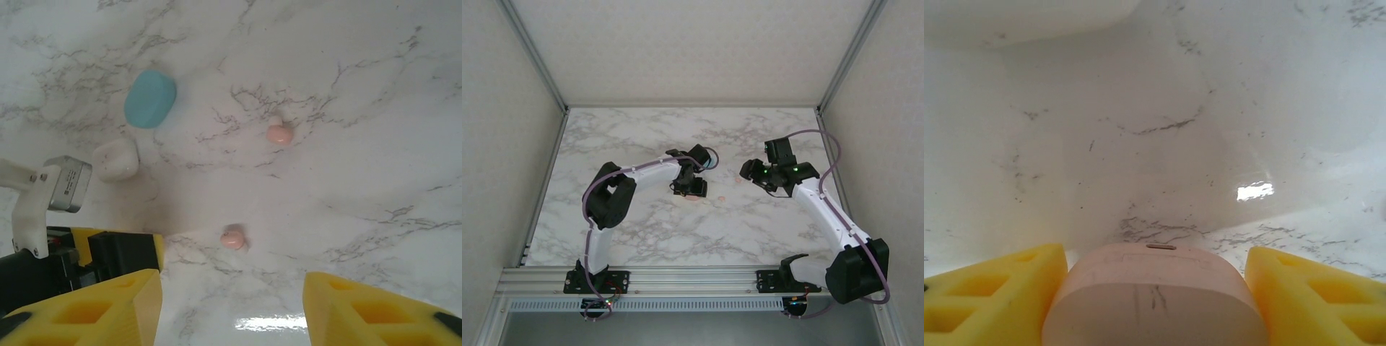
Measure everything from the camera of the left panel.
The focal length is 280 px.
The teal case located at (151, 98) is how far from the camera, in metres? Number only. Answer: 0.270
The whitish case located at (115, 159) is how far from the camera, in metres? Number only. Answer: 0.303
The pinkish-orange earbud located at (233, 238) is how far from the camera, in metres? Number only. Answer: 0.252
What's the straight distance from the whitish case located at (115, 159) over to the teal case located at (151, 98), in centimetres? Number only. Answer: 8.1
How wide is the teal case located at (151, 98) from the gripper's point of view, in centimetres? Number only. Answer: 4.4
